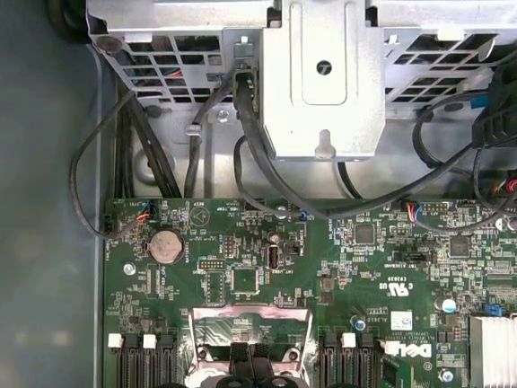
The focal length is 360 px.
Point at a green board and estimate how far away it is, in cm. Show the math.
Location: (374, 268)
Opposite edges: (105, 302), (467, 319)
Size in the image = √((467 - 105)² + (319 - 302)²) = 362 px
Real size ≈ 22.4 cm
Depth = focal length · real size / size in the image = 360 · 22.4 / 362 = 22.3 cm
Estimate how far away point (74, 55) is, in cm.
18.8
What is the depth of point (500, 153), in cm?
22.4
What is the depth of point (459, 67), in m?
0.178
